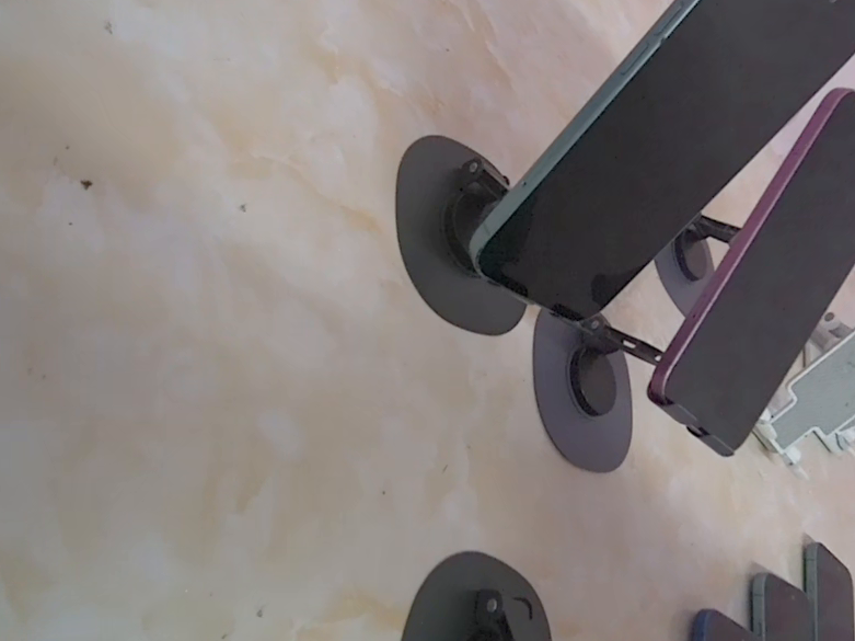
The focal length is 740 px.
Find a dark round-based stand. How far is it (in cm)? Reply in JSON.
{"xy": [447, 187], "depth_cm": 31.8}
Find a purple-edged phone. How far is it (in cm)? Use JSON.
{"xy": [827, 202], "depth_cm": 31.6}
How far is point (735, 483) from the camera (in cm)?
47.4
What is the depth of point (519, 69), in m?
0.39
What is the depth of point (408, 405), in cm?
27.6
